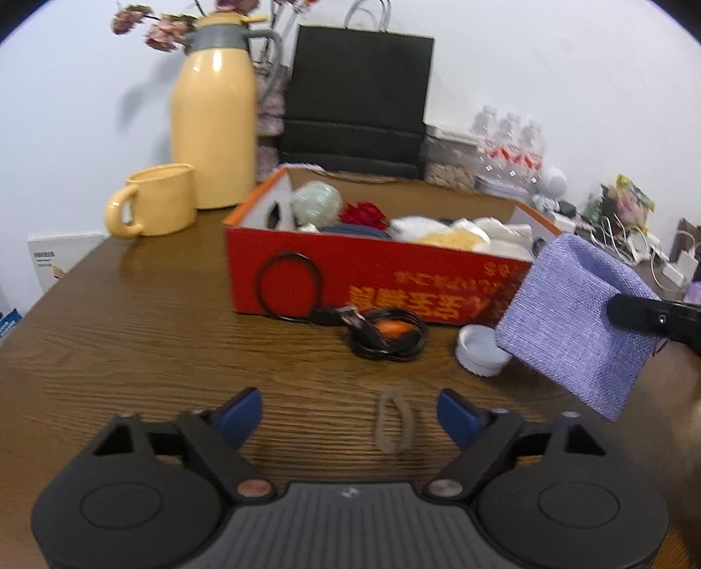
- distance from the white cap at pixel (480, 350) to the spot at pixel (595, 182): 0.822 m
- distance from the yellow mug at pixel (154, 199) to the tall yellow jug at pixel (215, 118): 0.146 m
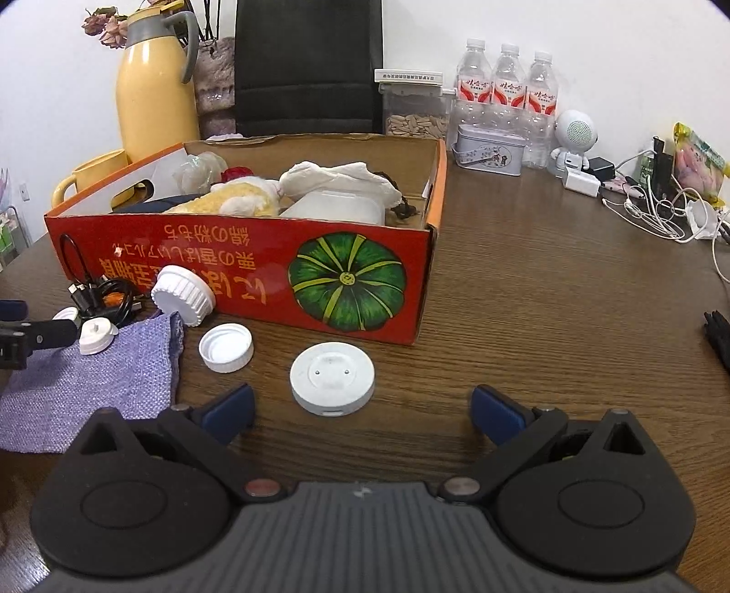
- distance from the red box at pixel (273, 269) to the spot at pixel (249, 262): 0.014 m
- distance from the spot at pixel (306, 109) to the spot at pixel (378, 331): 0.474 m
